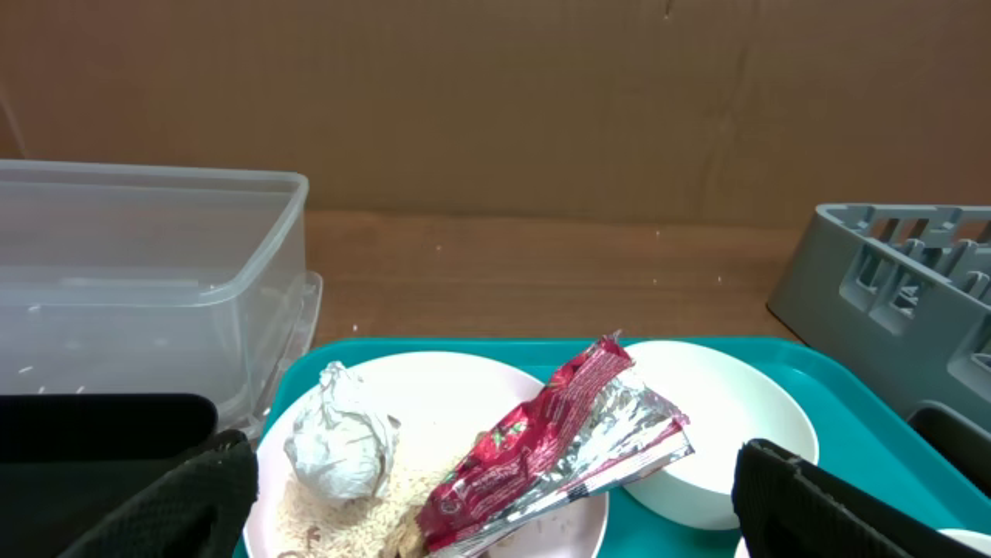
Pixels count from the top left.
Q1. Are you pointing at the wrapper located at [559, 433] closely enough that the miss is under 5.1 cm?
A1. No.

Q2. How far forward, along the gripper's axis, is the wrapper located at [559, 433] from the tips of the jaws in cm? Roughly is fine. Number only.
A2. 10

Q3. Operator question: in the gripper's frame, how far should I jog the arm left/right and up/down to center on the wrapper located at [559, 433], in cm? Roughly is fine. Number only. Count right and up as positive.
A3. (3, -9)

